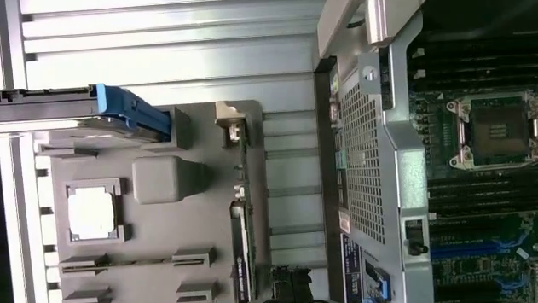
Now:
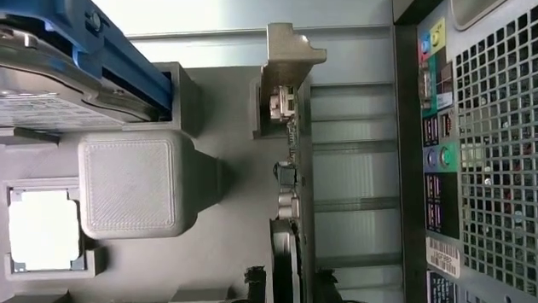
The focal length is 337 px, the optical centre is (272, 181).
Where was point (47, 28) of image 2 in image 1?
[119, 116]
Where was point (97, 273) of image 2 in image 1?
[125, 240]
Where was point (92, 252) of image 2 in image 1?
[122, 226]
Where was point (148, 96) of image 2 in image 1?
[157, 129]
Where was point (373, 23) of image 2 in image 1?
[303, 69]
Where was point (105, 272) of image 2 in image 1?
[130, 240]
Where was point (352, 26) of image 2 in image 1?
[289, 72]
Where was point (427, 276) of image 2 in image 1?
[341, 237]
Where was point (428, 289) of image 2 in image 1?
[342, 245]
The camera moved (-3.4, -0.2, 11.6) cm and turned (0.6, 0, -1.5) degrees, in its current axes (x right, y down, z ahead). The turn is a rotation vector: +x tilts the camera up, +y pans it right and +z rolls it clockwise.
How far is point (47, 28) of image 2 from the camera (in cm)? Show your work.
Same point in image 1: (119, 116)
Lens distortion: small
Without the rotation = (119, 116) rotated by (-0.6, 0, 1.5) degrees = (121, 116)
Parallax in y = 116 − 28 = 88 px
Pixels from centre = 116 − 181 = -65 px
Depth = (focal length × move down − pixels from centre × move ahead) / parallax = (337 × (-0.2) − (-65) × 11.6) / 88 = (-67.4 − (-754)) / 88 = 686.6 / 88 = 7.8 cm
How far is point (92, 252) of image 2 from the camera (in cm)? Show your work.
Same point in image 1: (122, 226)
Lens distortion: small
Without the rotation = (122, 226) rotated by (-0.6, 0, 1.5) degrees = (121, 226)
Parallax in x = 121 − 92 = 29 px
Pixels from centre = 121 − 272 = -151 px
Depth = (focal length × move right − pixels from centre × move ahead) / parallax = (337 × (-3.4) − (-151) × 11.6) / 29 = (-1145.8 − (-1751.6)) / 29 = 605.8 / 29 = 20.9 cm
